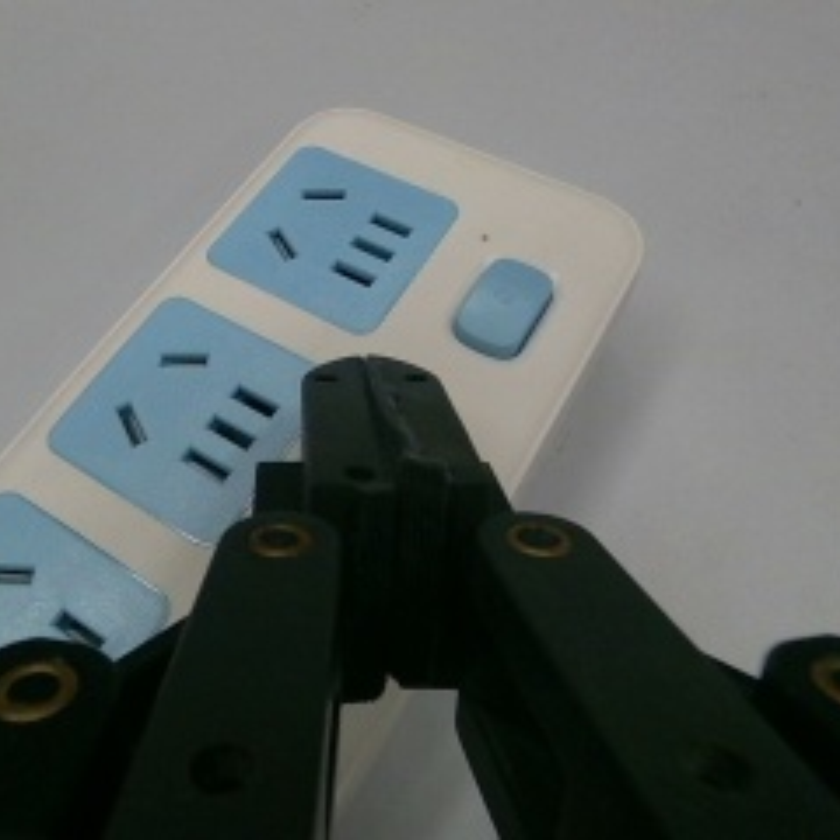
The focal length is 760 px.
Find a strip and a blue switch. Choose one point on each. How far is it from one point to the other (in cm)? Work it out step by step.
Strip: at (190, 418), depth ≈ 11.8 cm
Blue switch: at (502, 306), depth ≈ 12.2 cm
Offset in the image plane ≈ 5.3 cm
Depth offset = 12.2 - 11.8 = 0.4 cm
Straight-line distance = sqrt(offset in the image plane^2 + depth offset^2) = sqrt(5.3^2 + 0.4^2) = 5.3 cm
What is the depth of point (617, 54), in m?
0.195
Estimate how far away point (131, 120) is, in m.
0.197
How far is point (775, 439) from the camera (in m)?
0.141
